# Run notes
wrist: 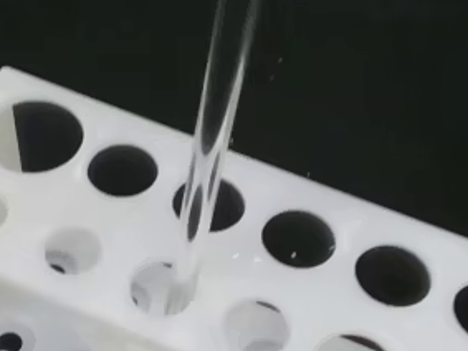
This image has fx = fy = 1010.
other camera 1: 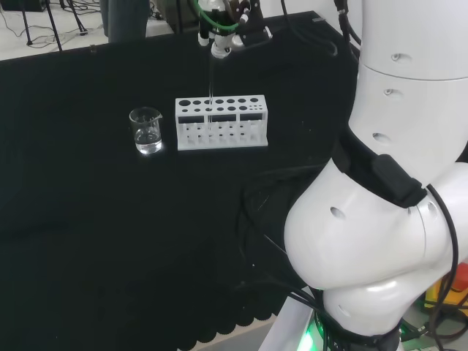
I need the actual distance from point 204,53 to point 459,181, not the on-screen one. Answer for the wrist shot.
12.5 cm
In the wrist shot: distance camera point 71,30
46.2 cm
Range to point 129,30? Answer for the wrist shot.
46.5 cm
